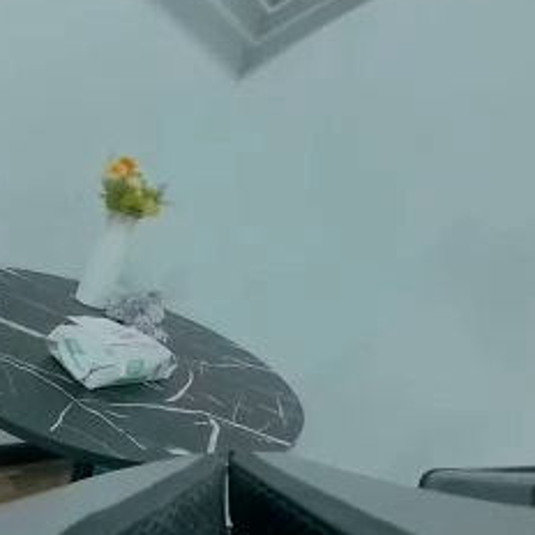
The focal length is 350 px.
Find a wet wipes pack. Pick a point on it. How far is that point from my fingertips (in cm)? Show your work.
Where the fingertips would meet: at (252, 452), depth ≈ 11.0 cm
Wet wipes pack: at (109, 356), depth ≈ 45.3 cm
Ahead = object depth - fingertip depth = 45.3 - 11.0 = 34.3 cm
Right of the fingertips ≈ -17.0 cm
Down from the fingertips ≈ 3.4 cm
Distance = sqrt(ahead^2 + right^2 + down^2) = sqrt(34.3^2 + (-17.0)^2 + 3.4^2) = 38.4 cm
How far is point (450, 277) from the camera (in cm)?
71.0
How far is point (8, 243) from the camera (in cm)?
83.4
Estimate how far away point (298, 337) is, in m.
0.920
